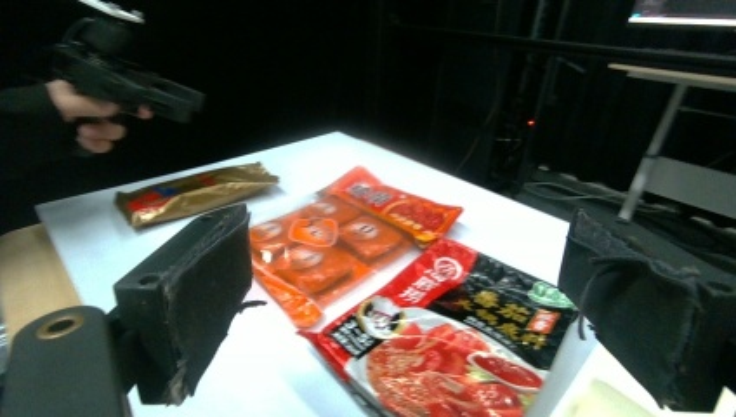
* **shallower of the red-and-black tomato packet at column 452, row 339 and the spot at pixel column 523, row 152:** the red-and-black tomato packet at column 452, row 339
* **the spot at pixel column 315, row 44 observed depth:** 1.41 metres
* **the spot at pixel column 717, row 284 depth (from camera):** 0.06 metres
